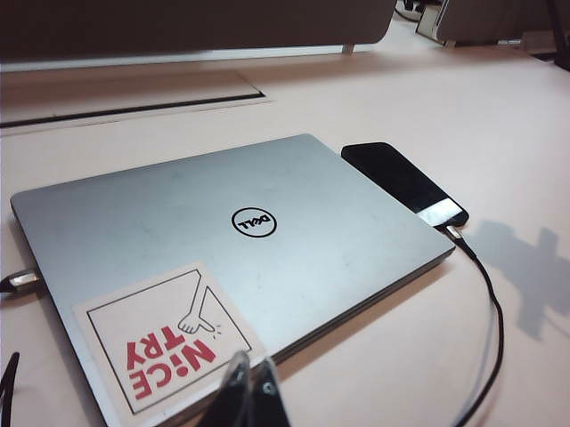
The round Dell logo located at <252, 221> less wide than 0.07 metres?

yes

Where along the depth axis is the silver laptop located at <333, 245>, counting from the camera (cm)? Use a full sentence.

The camera is separated from the silver laptop located at <333, 245> by 35.7 centimetres.

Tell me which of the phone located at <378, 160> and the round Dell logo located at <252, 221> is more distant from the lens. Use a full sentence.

Of the phone located at <378, 160> and the round Dell logo located at <252, 221>, the more distant from the viewpoint is the phone.

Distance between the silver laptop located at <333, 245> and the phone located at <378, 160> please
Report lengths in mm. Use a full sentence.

Measured in 3D, the distance from the silver laptop located at <333, 245> to the phone located at <378, 160> is 198 millimetres.

